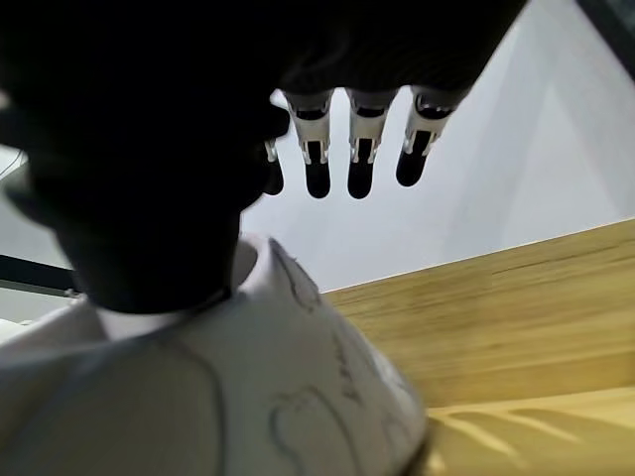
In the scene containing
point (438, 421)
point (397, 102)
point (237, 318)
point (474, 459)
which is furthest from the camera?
point (397, 102)

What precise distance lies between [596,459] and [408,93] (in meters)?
0.336

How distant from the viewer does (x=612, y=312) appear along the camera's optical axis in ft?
0.517

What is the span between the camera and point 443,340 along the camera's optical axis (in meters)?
0.184

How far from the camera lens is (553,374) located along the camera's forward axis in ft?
0.517

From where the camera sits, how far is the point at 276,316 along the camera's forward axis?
8.7 cm

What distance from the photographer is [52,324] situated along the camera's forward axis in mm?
71

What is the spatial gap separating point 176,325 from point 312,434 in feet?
0.118

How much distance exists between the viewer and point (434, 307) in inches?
7.56

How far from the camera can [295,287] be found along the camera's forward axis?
9.6 cm

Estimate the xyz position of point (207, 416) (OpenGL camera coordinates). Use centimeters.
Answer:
(-1.9, -3.3, -6.3)

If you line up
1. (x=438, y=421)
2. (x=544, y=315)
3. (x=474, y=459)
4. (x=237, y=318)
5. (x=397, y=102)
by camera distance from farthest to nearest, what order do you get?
1. (x=397, y=102)
2. (x=544, y=315)
3. (x=438, y=421)
4. (x=474, y=459)
5. (x=237, y=318)

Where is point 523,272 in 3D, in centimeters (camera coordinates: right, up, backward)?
(12.8, -1.1, -18.1)

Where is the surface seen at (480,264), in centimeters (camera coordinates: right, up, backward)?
(10.9, -0.7, -19.1)

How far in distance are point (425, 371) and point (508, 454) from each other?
0.087m

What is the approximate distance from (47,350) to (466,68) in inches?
4.37

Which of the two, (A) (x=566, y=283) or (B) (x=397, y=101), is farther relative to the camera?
(B) (x=397, y=101)

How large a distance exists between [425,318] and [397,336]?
20mm

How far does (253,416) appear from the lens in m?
0.053

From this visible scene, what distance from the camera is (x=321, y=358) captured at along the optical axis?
88 millimetres

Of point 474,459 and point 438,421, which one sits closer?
point 474,459

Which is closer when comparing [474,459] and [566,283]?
[474,459]

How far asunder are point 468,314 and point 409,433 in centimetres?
9.5
